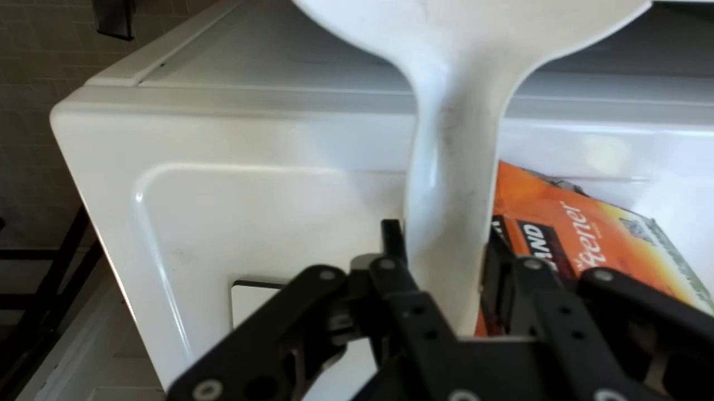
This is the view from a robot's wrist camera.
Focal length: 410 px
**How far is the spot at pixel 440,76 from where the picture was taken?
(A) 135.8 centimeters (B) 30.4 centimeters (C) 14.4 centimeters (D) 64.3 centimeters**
C

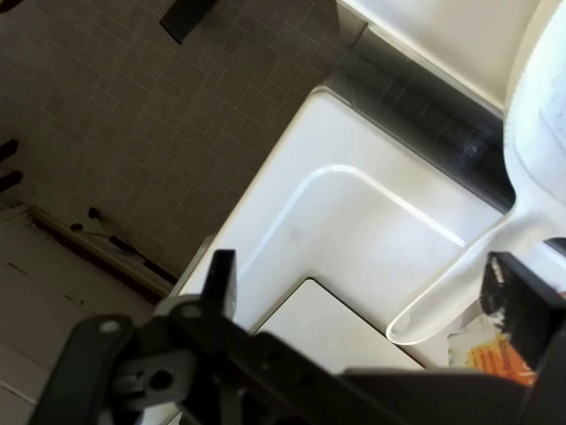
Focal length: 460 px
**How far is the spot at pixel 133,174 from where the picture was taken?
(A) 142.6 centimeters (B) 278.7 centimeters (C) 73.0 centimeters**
A

